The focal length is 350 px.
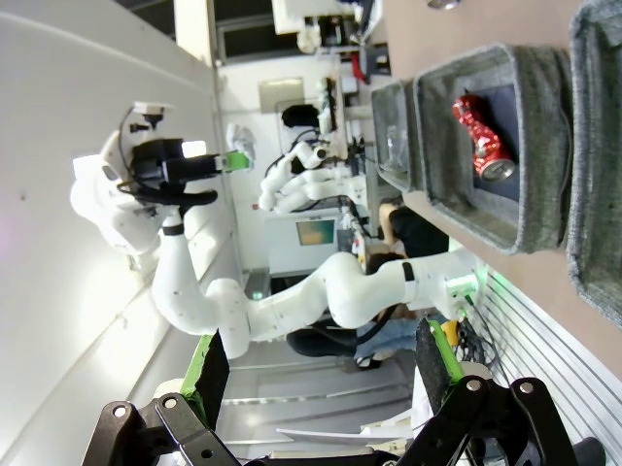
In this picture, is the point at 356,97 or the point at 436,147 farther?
the point at 356,97

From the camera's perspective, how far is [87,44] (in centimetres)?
201.1

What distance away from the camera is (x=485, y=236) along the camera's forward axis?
1.291ft

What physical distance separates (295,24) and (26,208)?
4.17 meters

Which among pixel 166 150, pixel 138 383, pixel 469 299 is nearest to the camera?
pixel 166 150

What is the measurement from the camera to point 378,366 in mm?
4085

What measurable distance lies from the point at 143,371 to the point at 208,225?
246.0 centimetres

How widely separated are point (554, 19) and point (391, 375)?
163.69 inches

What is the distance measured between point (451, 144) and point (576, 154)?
1.167 ft

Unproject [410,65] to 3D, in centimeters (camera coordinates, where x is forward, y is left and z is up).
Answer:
(75.0, -24.5, 42.2)

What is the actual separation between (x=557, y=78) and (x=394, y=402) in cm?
384.2

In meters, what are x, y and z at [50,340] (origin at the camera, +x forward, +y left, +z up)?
(1.566, 1.446, -0.549)

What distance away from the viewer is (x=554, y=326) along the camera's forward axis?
0.53 metres

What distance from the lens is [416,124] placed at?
600mm

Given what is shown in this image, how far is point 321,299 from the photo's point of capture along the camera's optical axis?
0.89m

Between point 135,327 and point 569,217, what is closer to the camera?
point 569,217

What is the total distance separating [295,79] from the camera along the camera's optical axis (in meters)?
5.24

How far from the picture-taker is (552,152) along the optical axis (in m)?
0.28

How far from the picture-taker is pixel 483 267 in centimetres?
80.9

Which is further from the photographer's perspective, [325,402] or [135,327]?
[325,402]

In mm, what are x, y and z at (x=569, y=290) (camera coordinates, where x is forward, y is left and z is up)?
(321, -294, -54)

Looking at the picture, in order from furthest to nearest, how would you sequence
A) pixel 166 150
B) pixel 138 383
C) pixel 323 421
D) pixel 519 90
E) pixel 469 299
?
pixel 323 421 > pixel 138 383 > pixel 469 299 > pixel 166 150 > pixel 519 90

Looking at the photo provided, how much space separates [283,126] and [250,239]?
1906 mm
